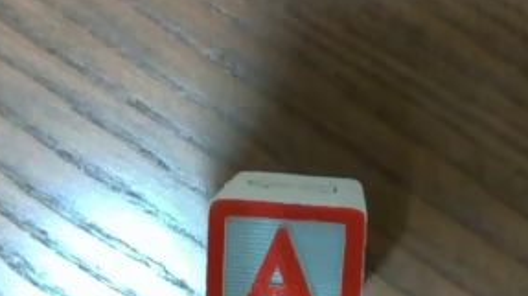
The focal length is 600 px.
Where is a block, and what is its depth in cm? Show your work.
Location: (287, 219)
Endpoints: (209, 258), (363, 267)
Span in the image = sqrt((363 - 209)**2 + (267 - 258)**2) = 154 px
Real span ~ 2.9 cm
Distance from the camera = focal length * real span / span in the image = 600 * 2.9 / 154 = 11.3 cm
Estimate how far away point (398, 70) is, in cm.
13.6
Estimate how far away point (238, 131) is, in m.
0.14
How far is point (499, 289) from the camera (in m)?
0.14
